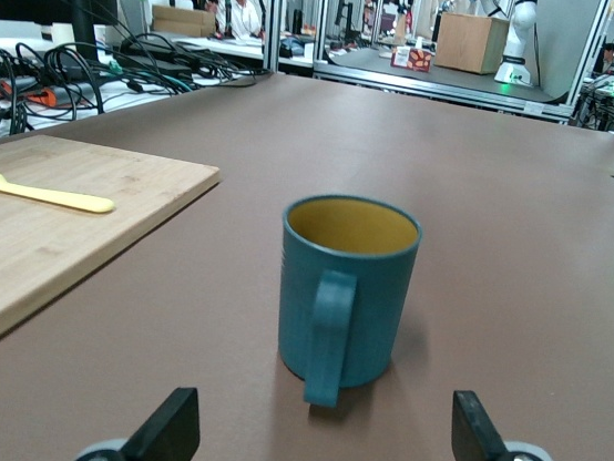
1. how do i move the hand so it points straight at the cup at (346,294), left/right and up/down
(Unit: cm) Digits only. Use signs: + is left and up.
[-1, +3]
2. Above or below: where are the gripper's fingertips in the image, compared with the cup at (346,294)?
below
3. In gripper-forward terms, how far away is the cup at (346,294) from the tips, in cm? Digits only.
5
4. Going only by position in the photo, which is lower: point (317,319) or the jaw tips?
the jaw tips
